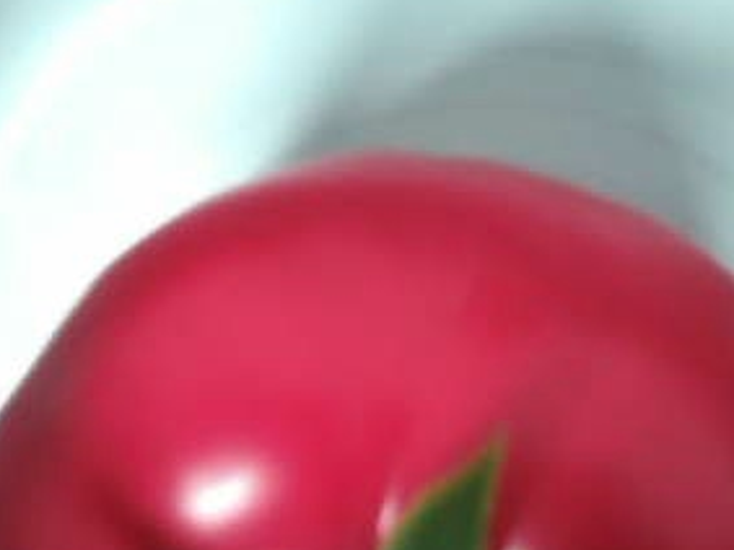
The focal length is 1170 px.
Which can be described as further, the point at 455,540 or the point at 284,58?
the point at 284,58

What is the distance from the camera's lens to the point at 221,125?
14.2 centimetres

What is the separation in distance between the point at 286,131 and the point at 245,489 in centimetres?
7.2

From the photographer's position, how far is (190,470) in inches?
2.99

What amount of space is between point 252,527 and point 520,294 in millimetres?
23

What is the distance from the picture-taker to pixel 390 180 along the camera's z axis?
87 millimetres

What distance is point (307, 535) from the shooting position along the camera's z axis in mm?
74

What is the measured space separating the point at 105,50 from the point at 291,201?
0.213ft

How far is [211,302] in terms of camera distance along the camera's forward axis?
3.19 inches

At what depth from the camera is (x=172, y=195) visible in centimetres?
14.5

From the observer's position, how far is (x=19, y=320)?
0.153 metres

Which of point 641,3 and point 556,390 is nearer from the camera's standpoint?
point 556,390

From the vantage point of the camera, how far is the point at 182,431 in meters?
0.077

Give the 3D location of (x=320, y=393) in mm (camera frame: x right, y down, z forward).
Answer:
(-3, 8, 77)

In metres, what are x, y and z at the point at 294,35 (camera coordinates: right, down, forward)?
(-0.009, -0.028, 0.137)

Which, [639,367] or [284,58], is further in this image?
[284,58]

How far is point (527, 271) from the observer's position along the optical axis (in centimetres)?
8.1

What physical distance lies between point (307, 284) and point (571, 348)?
0.018m

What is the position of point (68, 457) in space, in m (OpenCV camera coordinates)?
(-0.020, 0.012, 0.080)
